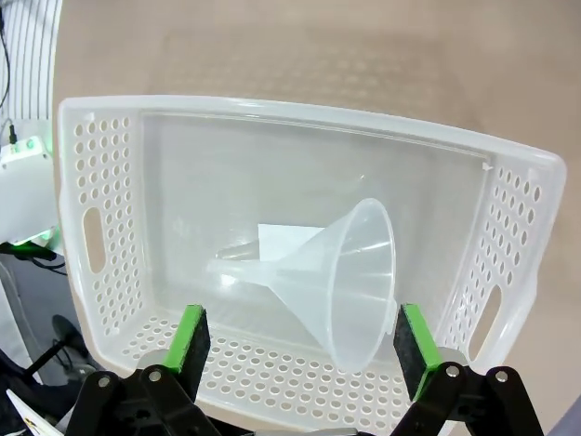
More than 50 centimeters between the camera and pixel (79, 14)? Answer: no
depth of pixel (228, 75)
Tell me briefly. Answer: From the lens, pixel (228, 75) is about 21.9 centimeters away.
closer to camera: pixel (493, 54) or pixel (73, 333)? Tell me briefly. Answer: Comparing how far pixel (493, 54) and pixel (73, 333) are from the camera, the nearer is pixel (493, 54).
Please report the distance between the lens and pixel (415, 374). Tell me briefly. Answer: Pixel (415, 374) has a depth from the camera of 10.6 centimeters.
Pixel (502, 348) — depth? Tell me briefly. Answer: The camera is separated from pixel (502, 348) by 15.8 centimeters.
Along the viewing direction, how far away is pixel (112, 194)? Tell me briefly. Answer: The depth of pixel (112, 194) is 23.4 centimeters.
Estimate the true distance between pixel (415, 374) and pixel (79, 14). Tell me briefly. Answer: The straight-line distance between pixel (415, 374) and pixel (79, 14) is 36.3 centimeters.
